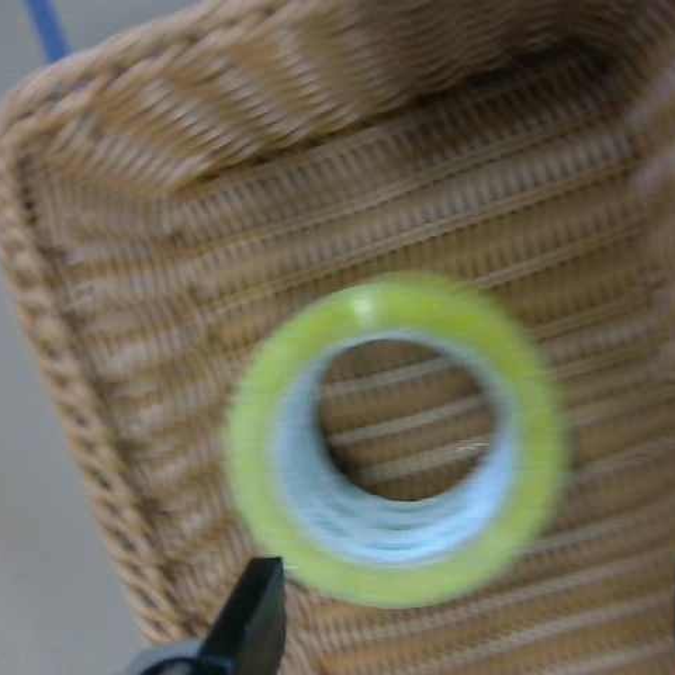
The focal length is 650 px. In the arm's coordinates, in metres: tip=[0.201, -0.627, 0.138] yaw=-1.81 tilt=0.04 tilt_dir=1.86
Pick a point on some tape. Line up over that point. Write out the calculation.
Tape: at (370, 549)
Spot straight below the gripper: (466, 436)
Gap right in the image ≈ -0.038 m
Gap up in the image ≈ -0.032 m
Image right, in the arm's axes = (cos(yaw), sin(yaw)) = (cos(-1.81), sin(-1.81)) = (-0.237, -0.972)
Image up, in the arm's axes = (-sin(yaw), cos(yaw)) = (0.972, -0.237)
Move = gap right × image right + gap up × image up = -0.038 × (-0.237, -0.972) + (-0.032) × (0.972, -0.237) = (-0.022, 0.045) m
Goal = tip + move = (0.201, -0.627) + (-0.022, 0.045) = (0.179, -0.582) m
Length of the move = √((-0.022)² + 0.045²) = 0.050 m
Lined up before moving (within 0.02 m)? 0.050 ≥ 0.02, so no
